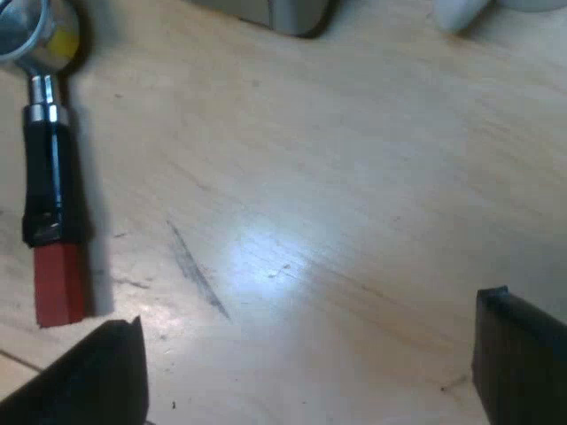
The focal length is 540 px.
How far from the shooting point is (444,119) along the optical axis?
31.0 cm

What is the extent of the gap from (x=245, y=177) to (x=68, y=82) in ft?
0.415

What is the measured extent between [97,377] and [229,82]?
265mm

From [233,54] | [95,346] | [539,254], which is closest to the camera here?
[95,346]

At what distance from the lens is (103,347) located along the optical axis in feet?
0.292

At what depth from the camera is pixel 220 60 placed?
1.072ft

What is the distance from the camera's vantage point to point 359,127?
1.034 ft

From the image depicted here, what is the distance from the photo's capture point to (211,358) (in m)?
0.319

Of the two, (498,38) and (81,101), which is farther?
(81,101)

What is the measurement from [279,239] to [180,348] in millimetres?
87

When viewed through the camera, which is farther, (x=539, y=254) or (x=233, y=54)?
(x=233, y=54)

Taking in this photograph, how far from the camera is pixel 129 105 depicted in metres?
0.332

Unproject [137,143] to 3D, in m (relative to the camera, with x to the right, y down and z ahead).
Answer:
(-0.093, -0.048, 0.330)

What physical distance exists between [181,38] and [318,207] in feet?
0.436

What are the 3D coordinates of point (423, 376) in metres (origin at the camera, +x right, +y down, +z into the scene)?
(0.074, 0.087, 0.305)

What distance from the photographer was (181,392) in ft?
1.051

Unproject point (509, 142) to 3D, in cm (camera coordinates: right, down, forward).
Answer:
(12.2, -4.5, 30.5)

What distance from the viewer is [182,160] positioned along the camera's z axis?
326 millimetres

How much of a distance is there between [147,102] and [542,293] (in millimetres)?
254

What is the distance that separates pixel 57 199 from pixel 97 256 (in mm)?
42

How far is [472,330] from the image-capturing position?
0.303 m

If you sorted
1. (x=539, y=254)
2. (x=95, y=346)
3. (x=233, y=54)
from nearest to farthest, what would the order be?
(x=95, y=346), (x=539, y=254), (x=233, y=54)

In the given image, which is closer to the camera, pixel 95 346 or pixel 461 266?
pixel 95 346
